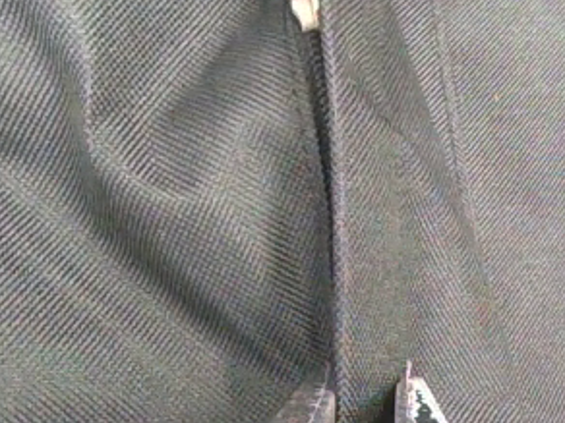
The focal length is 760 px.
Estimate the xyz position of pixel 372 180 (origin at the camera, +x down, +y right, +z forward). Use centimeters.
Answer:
(-0.7, 2.0, 16.4)

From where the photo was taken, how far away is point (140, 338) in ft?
0.500

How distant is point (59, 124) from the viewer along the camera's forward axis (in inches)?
6.04

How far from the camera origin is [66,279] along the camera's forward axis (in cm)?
15.2

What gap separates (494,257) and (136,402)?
0.088m

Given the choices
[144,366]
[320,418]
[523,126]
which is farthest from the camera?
[523,126]

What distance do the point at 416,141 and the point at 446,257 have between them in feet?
0.091

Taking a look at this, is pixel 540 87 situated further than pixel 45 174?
Yes

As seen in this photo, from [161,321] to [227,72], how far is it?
0.054 m

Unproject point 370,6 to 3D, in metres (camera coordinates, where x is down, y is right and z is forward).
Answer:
(-0.045, 0.020, 0.170)

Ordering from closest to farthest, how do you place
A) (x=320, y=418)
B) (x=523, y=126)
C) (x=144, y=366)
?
(x=320, y=418)
(x=144, y=366)
(x=523, y=126)

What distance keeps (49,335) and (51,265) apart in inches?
0.52

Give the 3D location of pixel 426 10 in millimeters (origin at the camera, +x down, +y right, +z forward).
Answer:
(-48, 35, 182)

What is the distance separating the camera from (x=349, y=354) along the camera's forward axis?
0.152m

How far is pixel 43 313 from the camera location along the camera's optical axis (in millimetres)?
150

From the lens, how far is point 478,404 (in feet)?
0.533

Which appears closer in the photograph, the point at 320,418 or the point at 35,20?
the point at 320,418

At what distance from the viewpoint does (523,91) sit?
19.1 centimetres

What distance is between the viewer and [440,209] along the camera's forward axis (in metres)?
0.174

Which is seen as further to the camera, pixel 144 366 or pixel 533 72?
pixel 533 72

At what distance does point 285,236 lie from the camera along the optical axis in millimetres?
159

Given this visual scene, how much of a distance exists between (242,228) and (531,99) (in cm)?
8.7

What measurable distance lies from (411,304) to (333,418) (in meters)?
0.043
